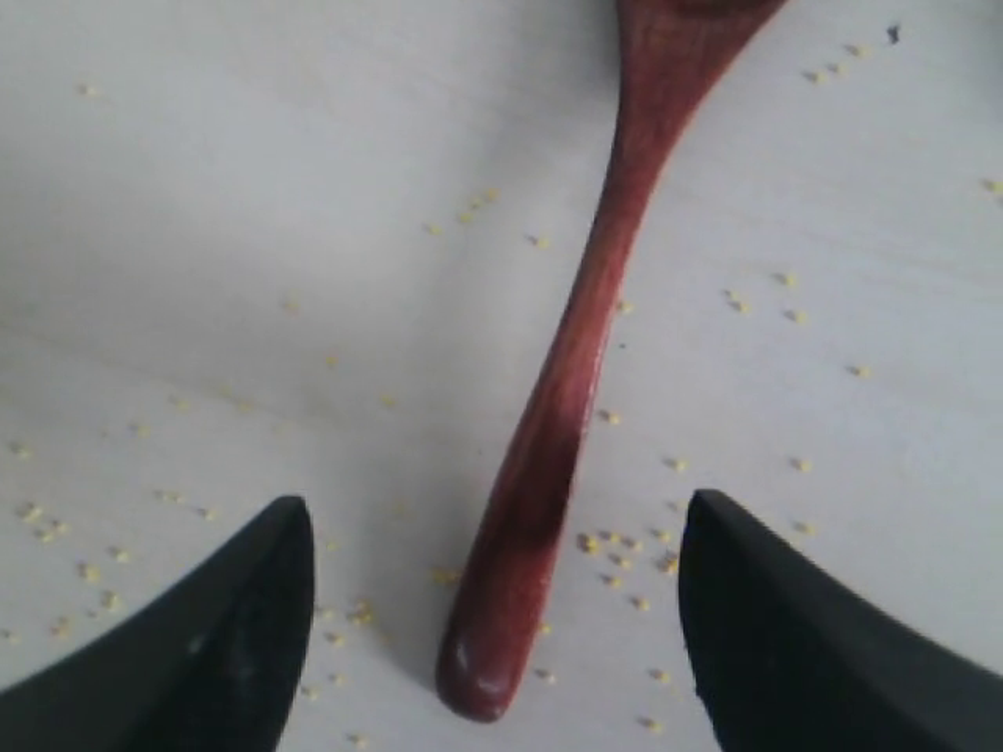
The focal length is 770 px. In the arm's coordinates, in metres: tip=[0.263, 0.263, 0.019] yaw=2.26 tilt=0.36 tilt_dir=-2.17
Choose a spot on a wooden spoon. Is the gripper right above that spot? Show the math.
Wooden spoon: pixel (677, 43)
Where the gripper would land: (506, 516)
Offset right in the picture ≈ 0.029 m
Offset up in the picture ≈ 0.086 m
Picture right, in the arm's axes = (cos(yaw), sin(yaw)) = (cos(2.26), sin(2.26)) = (-0.636, 0.772)
Picture up, in the arm's axes = (-sin(yaw), cos(yaw)) = (-0.772, -0.636)
Move = offset right * picture right + offset up * picture up = 0.029 * (-0.636, 0.772) + 0.086 * (-0.772, -0.636) = (-0.085, -0.032) m
Goal = tip + move = (0.263, 0.263) + (-0.085, -0.032) = (0.178, 0.231) m
Length of the move = sqrt((-0.085)^2 + (-0.032)^2) = 0.091 m
Lined up (within 0.02 m)? 0.091 >= 0.02, so no
